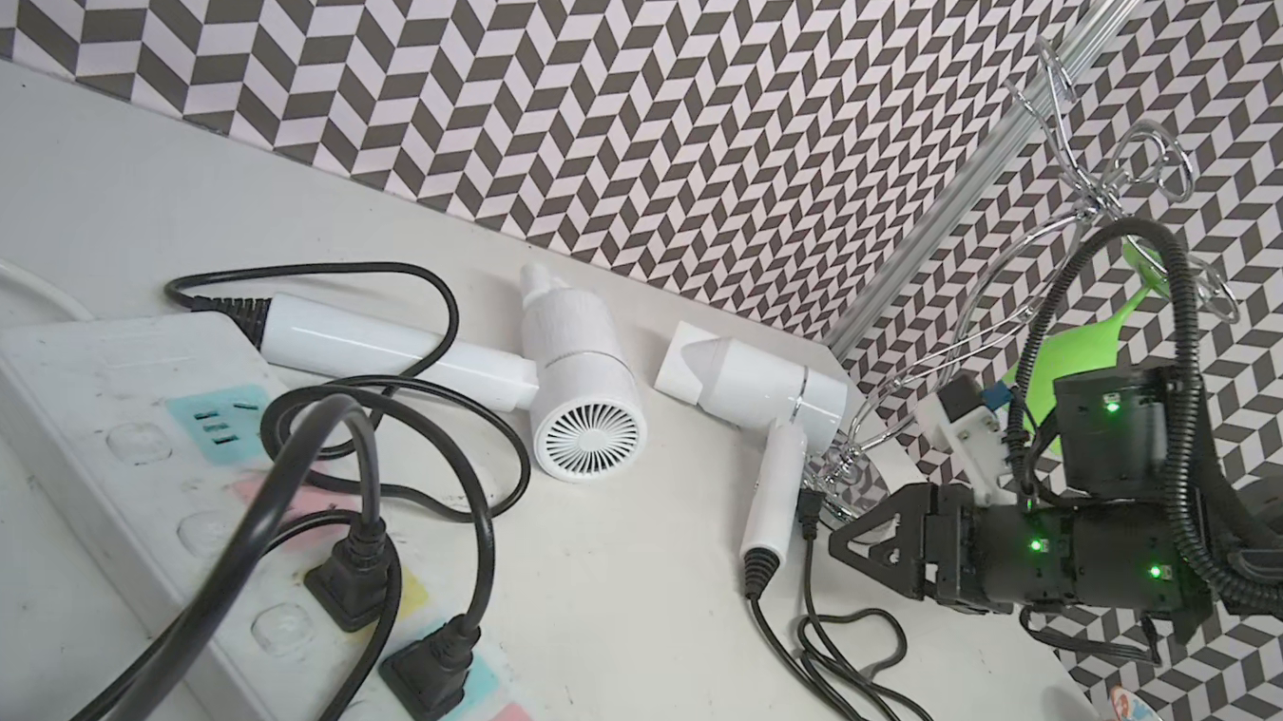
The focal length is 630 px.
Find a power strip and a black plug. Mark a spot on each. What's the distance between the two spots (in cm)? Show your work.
Power strip: pixel (125, 407), depth ≈ 24.2 cm
Black plug: pixel (430, 668), depth ≈ 22.9 cm
Difference across the image ≈ 15.1 cm
Depth difference = 24.2 − 22.9 = 1.3 cm
Total distance = √(difference across the image² + depth difference²) = √(15.1² + 1.3²) = 15.2 cm
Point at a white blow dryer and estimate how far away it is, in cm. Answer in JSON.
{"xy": [568, 379], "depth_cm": 38.0}
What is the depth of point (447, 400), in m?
0.38
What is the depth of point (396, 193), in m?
0.52
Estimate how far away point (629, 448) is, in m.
0.41
